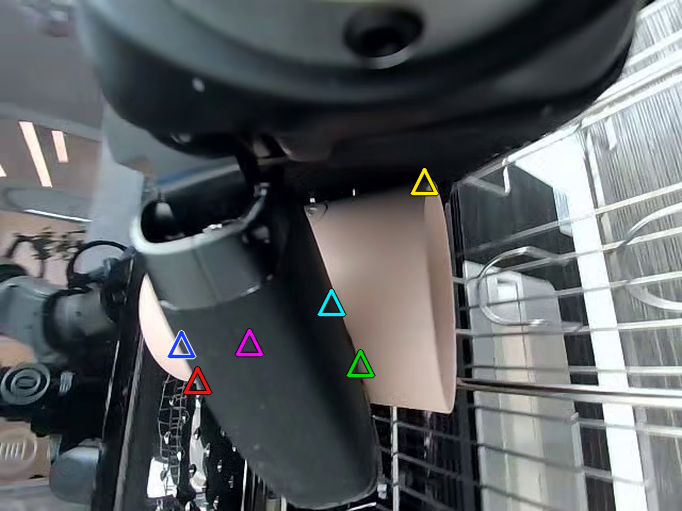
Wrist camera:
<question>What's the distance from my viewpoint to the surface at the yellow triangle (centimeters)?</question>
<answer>8.4 cm</answer>
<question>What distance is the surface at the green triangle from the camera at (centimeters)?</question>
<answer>8.4 cm</answer>
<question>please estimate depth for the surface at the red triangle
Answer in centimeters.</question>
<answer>6.7 cm</answer>
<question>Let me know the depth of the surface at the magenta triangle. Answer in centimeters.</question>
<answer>6.1 cm</answer>
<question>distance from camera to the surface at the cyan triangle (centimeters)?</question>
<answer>7.1 cm</answer>
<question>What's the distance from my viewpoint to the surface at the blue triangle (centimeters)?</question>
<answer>6.3 cm</answer>
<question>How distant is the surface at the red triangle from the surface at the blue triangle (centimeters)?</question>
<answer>1.0 cm</answer>
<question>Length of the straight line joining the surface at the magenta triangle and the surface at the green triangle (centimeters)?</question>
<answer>3.4 cm</answer>
